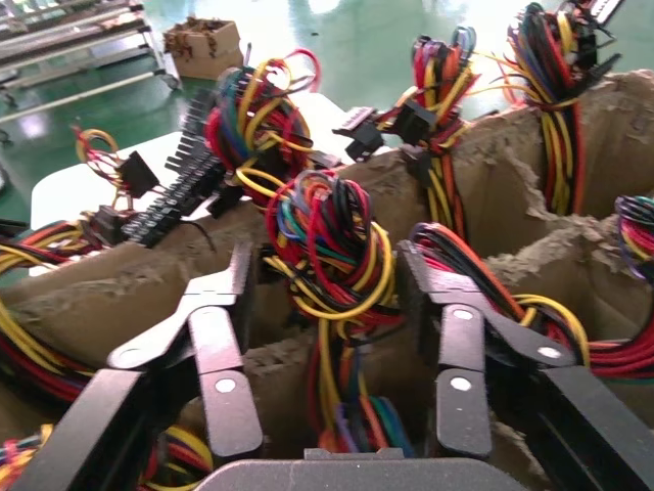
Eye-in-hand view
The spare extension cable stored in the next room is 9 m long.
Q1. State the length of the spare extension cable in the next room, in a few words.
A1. 9 m long

Q2. What is the distance between the camera and the surface at column 289, row 352, in metres? Roughly is fine. Just the number.
A2. 0.18

Q3. Depth reading at the surface at column 206, row 35, in metres? Roughly is fine. Just the number.
A3. 2.39

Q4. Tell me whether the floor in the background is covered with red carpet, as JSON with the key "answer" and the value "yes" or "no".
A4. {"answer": "no"}

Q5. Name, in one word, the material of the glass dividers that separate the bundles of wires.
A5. Cardboard

Q6. Of the two, the carton at column 113, row 297 and the surface at column 65, row 29, which one is farther back?
A6. surface at column 65, row 29

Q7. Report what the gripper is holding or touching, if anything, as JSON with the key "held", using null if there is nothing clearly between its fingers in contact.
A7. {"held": null}

